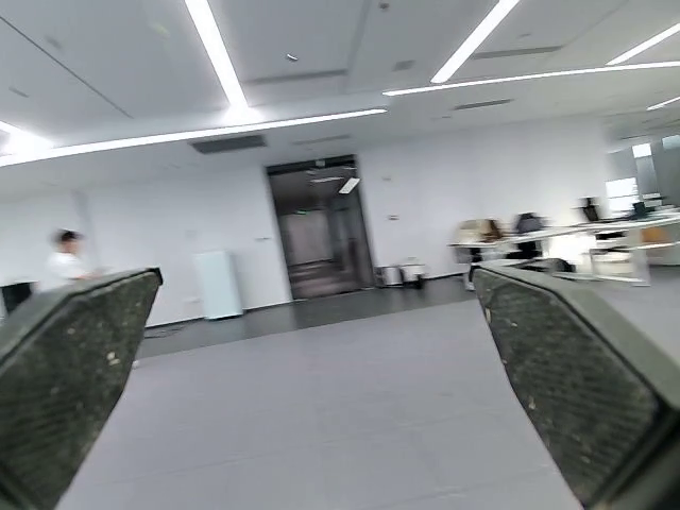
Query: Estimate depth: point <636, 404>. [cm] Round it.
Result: Measured from the camera, point <636, 404> is 4 centimetres away.
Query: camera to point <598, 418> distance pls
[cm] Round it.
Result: Point <598, 418> sits 5 centimetres from the camera.
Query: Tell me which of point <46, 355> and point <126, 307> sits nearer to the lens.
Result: Measured from the camera, the closer of point <46, 355> and point <126, 307> is point <46, 355>.
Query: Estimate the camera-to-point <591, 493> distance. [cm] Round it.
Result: Point <591, 493> has a depth from the camera of 5 centimetres.
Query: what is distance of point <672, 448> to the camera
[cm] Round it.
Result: Relative to the camera, point <672, 448> sits at a depth of 4 centimetres.
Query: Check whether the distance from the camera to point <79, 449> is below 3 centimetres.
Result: Nope.
